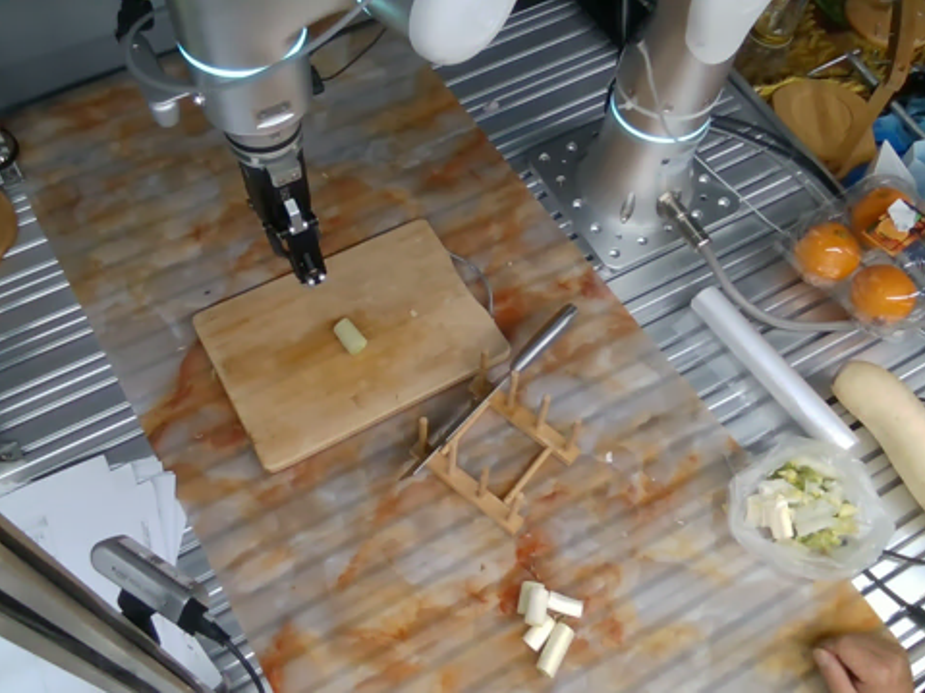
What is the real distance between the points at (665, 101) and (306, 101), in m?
0.471
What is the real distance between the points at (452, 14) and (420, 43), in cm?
3.5
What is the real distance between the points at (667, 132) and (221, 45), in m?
0.600
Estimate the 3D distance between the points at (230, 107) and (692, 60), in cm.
52.3
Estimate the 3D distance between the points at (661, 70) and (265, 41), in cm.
51.0
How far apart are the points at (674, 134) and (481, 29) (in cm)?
49.1
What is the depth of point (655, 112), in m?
1.045
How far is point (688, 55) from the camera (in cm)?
96.0
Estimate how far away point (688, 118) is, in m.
1.049
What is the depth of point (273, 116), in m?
0.726
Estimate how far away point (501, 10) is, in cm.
65.0
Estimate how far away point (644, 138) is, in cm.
108.5
